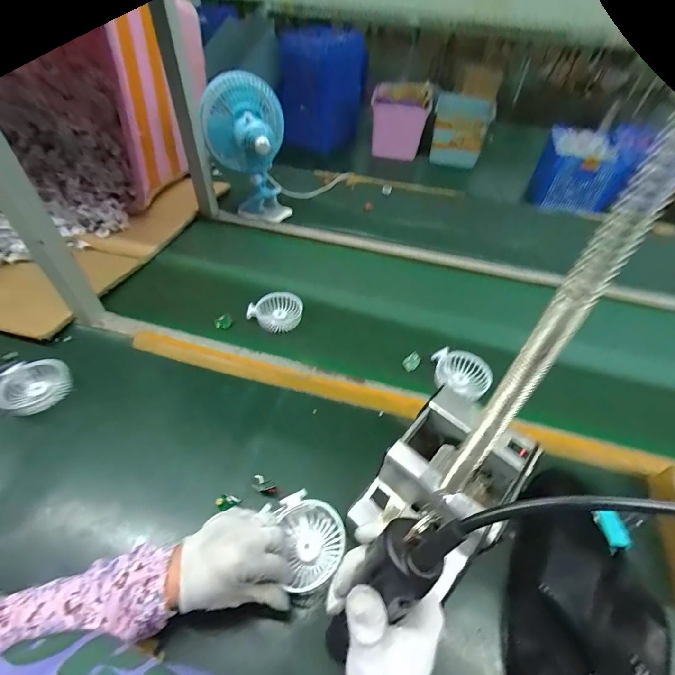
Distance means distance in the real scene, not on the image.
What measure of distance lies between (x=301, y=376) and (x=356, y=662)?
41.5cm

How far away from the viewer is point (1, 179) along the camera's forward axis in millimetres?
434

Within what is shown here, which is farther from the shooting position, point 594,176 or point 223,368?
point 594,176

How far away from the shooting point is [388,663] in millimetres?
216

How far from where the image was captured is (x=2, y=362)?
564mm

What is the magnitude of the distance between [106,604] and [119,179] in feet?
2.650

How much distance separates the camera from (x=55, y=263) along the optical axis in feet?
1.761

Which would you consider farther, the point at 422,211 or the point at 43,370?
the point at 422,211

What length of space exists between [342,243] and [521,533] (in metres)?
0.695

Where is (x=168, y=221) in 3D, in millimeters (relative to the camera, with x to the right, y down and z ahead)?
(-452, -310, 927)

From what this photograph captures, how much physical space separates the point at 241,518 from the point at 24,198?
1.625 ft

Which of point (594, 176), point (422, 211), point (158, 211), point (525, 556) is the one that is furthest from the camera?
point (594, 176)

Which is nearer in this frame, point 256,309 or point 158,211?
point 256,309

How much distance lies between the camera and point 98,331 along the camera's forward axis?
614 millimetres

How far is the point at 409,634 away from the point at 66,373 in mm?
594

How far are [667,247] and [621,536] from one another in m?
0.984

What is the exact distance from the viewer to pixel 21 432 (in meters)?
0.503

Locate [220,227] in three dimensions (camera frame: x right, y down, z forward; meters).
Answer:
(-0.296, -0.278, 0.876)

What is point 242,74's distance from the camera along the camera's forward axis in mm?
772

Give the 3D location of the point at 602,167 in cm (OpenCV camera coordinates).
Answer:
(160.8, -103.0, 210.7)

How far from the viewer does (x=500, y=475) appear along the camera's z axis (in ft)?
1.270

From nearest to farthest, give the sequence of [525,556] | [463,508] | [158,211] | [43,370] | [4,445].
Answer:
[463,508], [525,556], [4,445], [43,370], [158,211]

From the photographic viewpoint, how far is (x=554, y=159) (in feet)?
7.285
